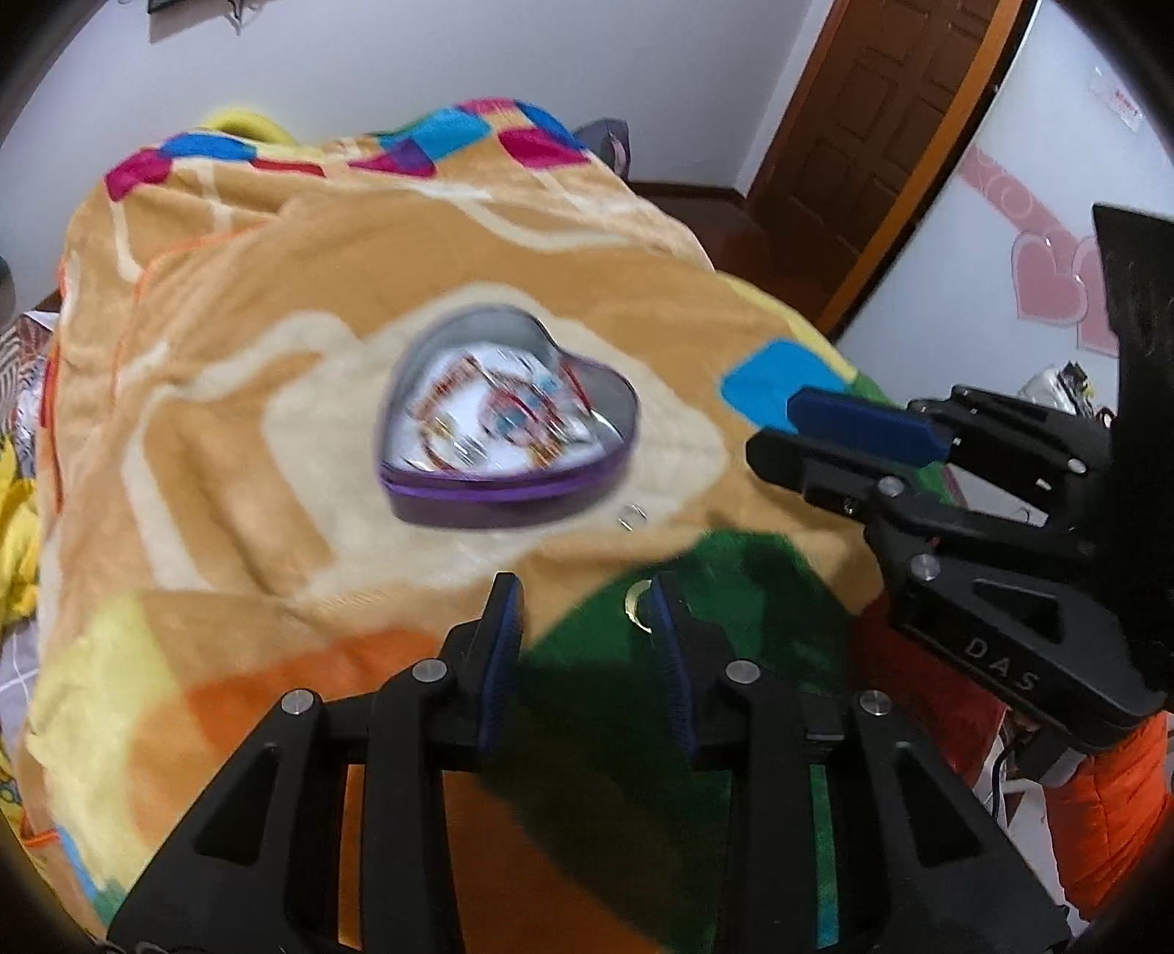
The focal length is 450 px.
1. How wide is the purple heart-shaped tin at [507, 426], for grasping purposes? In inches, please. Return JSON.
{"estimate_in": 3.8}
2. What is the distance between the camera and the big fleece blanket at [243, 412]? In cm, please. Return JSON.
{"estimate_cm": 16.3}
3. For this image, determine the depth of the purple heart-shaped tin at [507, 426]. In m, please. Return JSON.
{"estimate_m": 0.173}
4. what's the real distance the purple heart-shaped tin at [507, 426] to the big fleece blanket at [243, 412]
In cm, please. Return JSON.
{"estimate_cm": 12.9}
